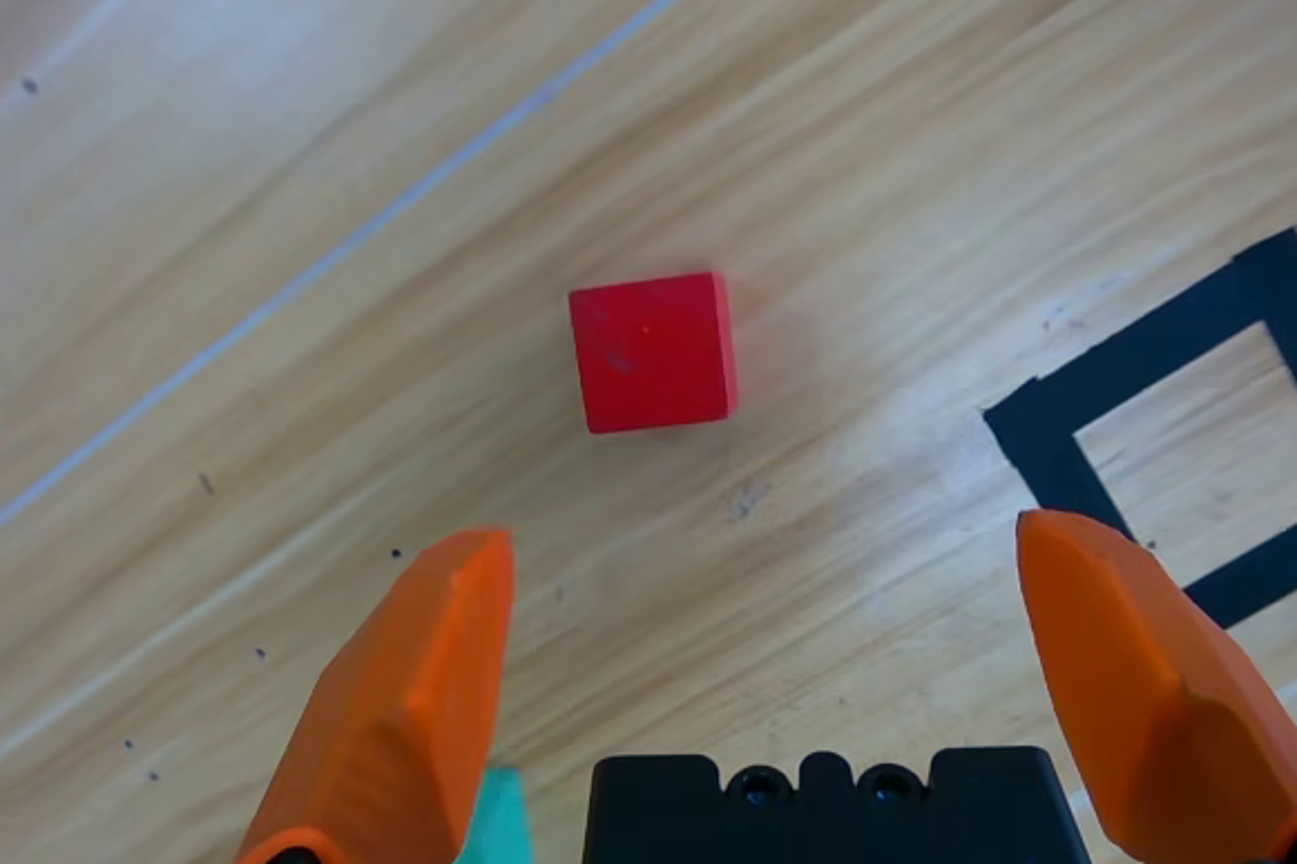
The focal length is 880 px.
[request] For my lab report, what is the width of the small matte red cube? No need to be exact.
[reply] 4 cm
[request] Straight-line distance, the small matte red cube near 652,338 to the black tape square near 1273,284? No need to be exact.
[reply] 18 cm
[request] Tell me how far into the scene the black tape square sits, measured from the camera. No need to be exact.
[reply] 26 cm
